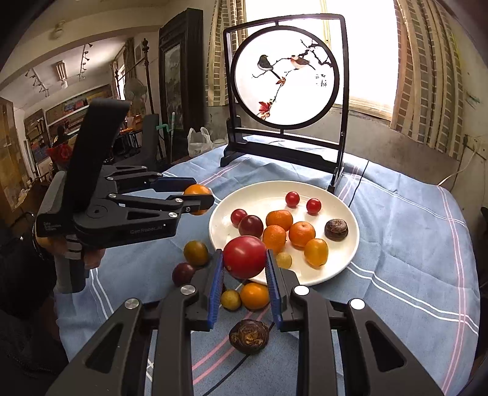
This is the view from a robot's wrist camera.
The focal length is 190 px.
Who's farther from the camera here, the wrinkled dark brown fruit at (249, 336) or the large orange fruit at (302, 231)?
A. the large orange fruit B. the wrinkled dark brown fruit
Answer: A
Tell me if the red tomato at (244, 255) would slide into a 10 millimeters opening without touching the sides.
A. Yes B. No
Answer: B
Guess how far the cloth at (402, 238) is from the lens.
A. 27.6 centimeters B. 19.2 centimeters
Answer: A
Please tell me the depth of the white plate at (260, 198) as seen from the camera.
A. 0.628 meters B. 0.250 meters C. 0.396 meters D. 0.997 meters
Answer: C
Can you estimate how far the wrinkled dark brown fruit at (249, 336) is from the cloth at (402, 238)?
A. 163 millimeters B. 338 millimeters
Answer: B
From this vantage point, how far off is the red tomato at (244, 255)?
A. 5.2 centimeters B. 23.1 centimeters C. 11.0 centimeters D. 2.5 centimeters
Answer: C
